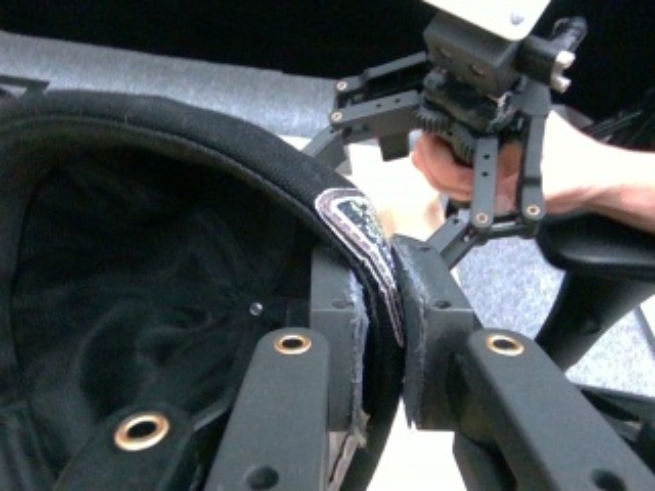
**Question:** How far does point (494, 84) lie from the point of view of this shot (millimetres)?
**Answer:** 207 mm, roughly.

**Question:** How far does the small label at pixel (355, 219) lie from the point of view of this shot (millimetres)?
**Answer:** 93 mm, roughly.

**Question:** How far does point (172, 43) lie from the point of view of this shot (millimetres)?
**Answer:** 1273 mm, roughly.

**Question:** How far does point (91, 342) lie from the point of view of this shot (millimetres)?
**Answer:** 184 mm, roughly.

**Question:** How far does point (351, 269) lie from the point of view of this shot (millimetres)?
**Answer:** 93 mm, roughly.

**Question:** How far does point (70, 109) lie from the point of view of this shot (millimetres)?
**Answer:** 101 mm, roughly.

